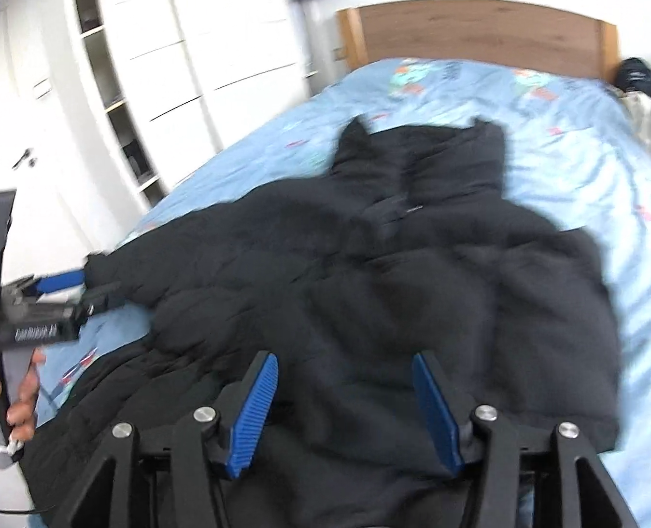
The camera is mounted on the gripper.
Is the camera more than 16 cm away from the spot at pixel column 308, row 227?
Yes
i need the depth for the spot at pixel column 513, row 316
About 16.4 cm from the camera.
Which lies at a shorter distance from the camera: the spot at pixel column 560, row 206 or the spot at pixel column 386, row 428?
Going with the spot at pixel column 386, row 428.
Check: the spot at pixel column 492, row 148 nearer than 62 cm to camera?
Yes
